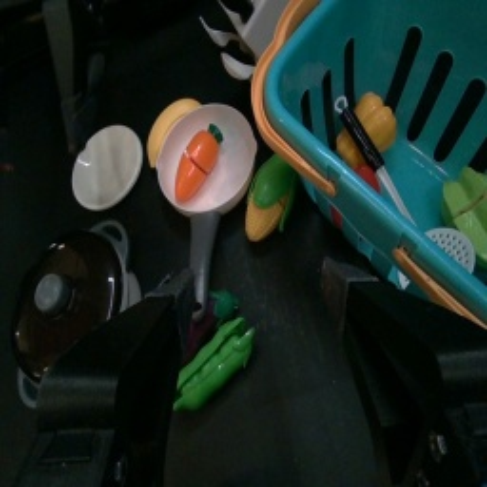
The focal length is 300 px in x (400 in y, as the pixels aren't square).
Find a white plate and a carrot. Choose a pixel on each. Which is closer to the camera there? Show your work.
White plate: at (107, 168), depth ~ 40.8 cm
Carrot: at (198, 153), depth ~ 35.2 cm
Compare the depths: 35.2 < 40.8
Closer: carrot
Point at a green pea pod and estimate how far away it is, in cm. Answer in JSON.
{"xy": [214, 352], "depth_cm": 28.2}
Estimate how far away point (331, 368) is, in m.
0.275
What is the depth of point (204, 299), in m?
0.292
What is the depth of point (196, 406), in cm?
27.3
